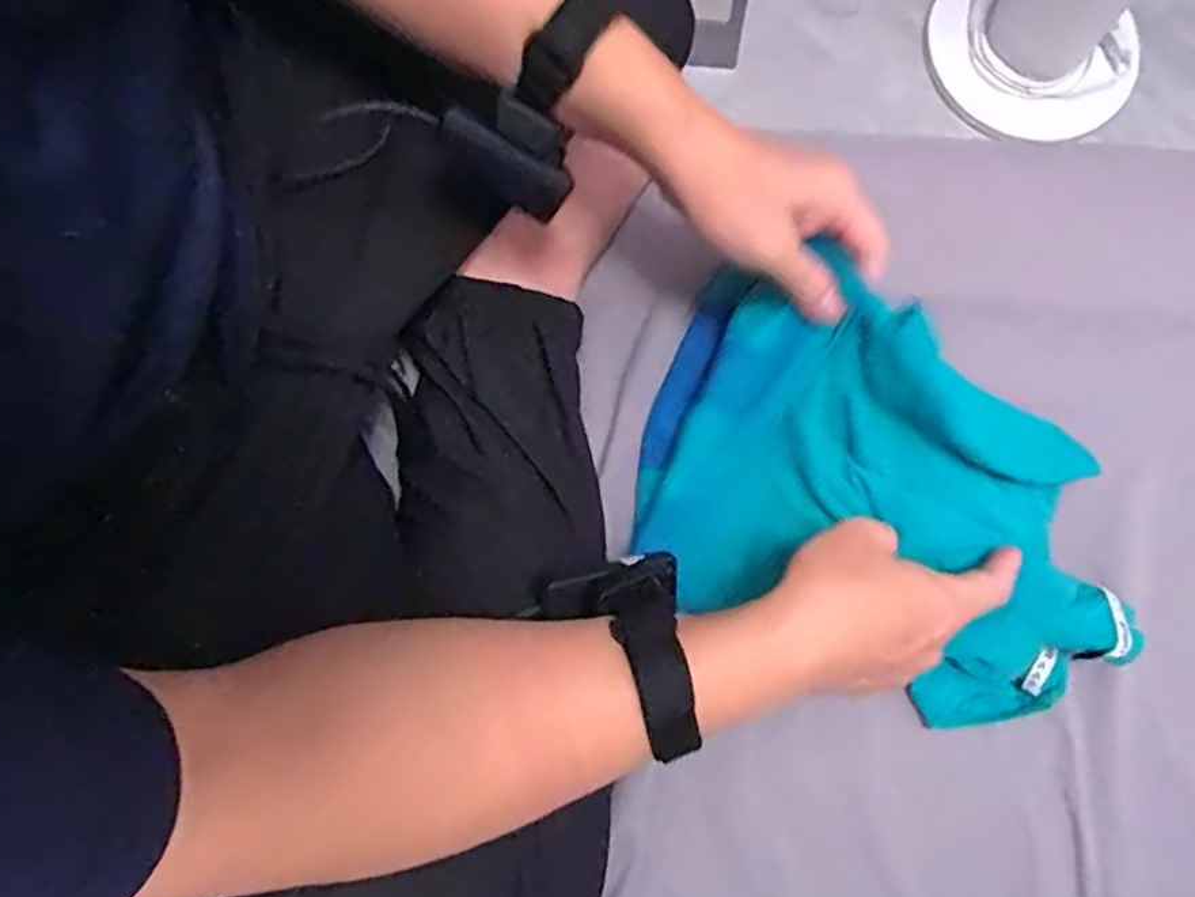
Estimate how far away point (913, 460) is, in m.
0.39
